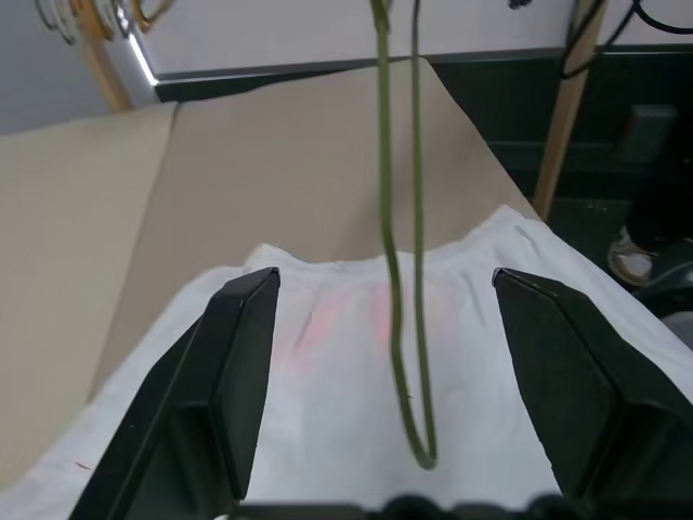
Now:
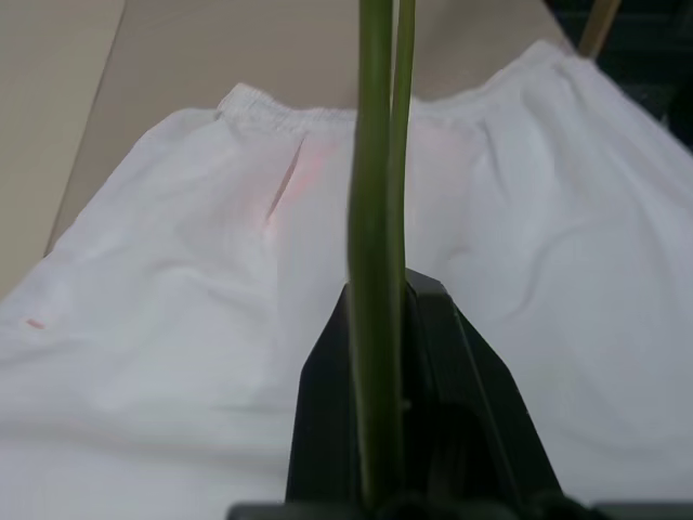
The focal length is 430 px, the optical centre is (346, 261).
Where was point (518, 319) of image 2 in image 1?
[509, 448]
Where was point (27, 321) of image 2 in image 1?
[76, 463]
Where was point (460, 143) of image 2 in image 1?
[448, 292]
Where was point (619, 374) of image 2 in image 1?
hidden
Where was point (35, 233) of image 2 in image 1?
[83, 377]
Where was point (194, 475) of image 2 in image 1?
out of view
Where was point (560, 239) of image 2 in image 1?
hidden
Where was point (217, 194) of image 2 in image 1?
hidden
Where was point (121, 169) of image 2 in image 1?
[162, 318]
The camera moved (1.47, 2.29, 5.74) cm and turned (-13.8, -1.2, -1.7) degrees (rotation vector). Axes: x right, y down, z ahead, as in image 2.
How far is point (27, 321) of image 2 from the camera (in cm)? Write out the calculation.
In image 1: (76, 463)
Lens distortion: small
Without the rotation = (76, 463) rotated by (13.8, 1.2, 1.7) degrees = (104, 339)
Disparity in x = 104 - 27 = 77 px
Pixels from centre = 104 - 346 = -242 px
Depth = (focal length × move right - pixels from centre × move ahead) / disparity = (430 × 1.47 - (-242) × 5.74) / 77 = (632.1 - (-1389.08)) / 77 = 2021.18 / 77 = 26.2 cm
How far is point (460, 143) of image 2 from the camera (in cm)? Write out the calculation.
In image 1: (448, 292)
Lens distortion: small
Without the rotation = (448, 292) rotated by (13.8, 1.2, 1.7) degrees = (459, 191)
Disparity in y = 191 - 143 = 48 px
Pixels from centre = 191 - 261 = -70 px
Depth = (focal length × move down - pixels from centre × move ahead) / disparity = (430 × 2.29 - (-70) × 5.74) / 48 = (984.7 - (-401.8)) / 48 = 1386.5 / 48 = 28.9 cm
